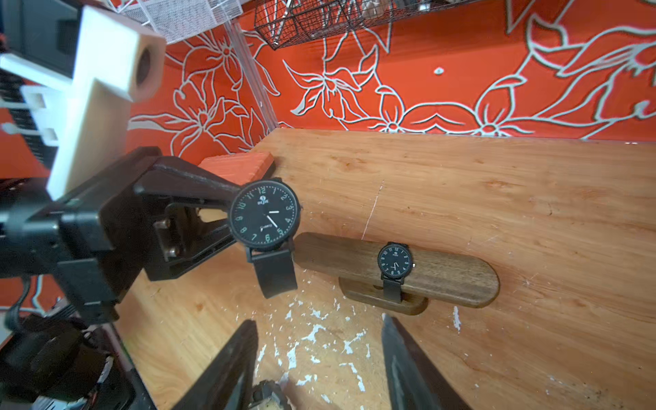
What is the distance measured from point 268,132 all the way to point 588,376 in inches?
34.23

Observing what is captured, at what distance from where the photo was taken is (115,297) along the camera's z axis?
111 mm

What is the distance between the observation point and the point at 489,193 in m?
0.346

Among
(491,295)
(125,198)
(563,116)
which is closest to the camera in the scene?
(125,198)

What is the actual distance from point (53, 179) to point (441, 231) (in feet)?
1.197

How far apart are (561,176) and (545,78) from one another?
0.605ft

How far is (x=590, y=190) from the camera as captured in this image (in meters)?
0.284

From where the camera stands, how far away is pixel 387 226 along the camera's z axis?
1.197 feet

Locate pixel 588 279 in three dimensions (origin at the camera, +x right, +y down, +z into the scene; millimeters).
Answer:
(276, 77, 237)

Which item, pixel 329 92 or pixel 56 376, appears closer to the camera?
pixel 56 376

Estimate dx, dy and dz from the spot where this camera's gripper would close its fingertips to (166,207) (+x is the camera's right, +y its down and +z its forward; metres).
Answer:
(-0.081, -0.047, 0.025)

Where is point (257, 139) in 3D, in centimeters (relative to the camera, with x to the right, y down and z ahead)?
(-23.1, -20.5, 83.7)

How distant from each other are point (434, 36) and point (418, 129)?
17.5cm

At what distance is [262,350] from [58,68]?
0.989ft

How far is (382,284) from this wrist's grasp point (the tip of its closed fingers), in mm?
158

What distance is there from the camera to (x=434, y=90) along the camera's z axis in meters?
0.495

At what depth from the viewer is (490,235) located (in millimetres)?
288

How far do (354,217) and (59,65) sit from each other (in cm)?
36.4

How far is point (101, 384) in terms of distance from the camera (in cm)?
30.0

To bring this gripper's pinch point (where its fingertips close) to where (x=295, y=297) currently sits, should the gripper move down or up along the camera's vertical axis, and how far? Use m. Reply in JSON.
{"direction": "down", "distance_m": 0.069}

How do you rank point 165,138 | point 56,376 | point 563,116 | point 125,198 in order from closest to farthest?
point 125,198, point 56,376, point 563,116, point 165,138

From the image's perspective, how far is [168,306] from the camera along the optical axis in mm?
344

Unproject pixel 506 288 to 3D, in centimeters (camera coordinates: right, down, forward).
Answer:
(20.4, 9.1, 25.3)

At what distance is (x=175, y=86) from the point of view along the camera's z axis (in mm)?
604

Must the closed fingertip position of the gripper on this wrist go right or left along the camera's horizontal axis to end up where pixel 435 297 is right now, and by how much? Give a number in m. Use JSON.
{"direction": "right", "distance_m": 0.111}

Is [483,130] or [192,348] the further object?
[483,130]

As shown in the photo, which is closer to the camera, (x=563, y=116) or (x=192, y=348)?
(x=192, y=348)
